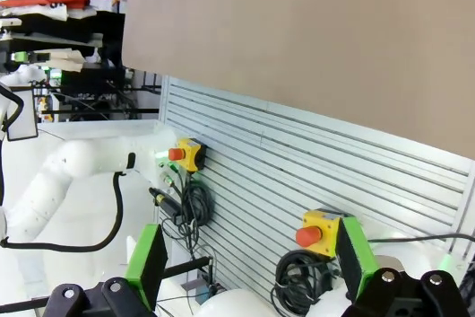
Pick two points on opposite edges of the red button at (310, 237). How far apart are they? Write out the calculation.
True size ~ 4.8 cm
Opposite edges: (296, 237), (321, 237)
Size in the image = 321 - 296 = 25 px
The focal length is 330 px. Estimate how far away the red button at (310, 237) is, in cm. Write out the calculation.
Depth = focal length * true size / size in the image = 330 * 4.8 / 25 = 63.4 cm
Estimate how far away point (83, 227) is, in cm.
195.2
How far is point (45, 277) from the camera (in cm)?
179.3
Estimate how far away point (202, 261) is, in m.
0.77
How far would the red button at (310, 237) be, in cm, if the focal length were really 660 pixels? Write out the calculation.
Depth = focal length * true size / size in the image = 660 * 4.8 / 25 = 126.7 cm
